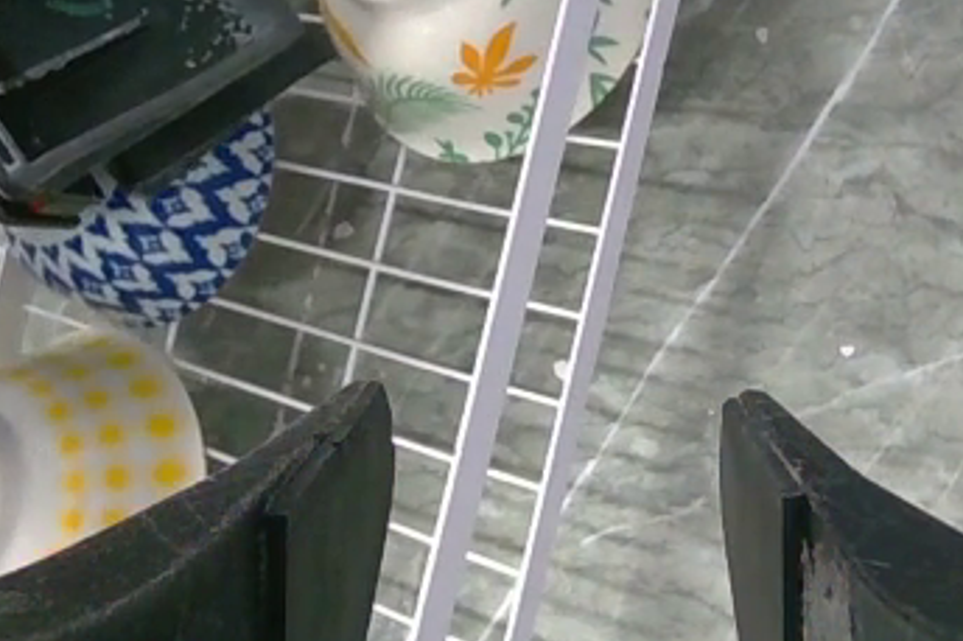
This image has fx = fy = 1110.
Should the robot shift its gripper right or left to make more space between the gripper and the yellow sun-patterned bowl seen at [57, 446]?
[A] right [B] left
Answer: A
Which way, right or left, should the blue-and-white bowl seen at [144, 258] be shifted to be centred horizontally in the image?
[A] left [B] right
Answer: B
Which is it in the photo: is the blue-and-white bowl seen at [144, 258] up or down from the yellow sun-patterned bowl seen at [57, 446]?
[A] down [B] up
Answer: B
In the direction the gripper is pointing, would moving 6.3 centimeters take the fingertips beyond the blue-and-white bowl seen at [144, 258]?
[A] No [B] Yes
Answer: A
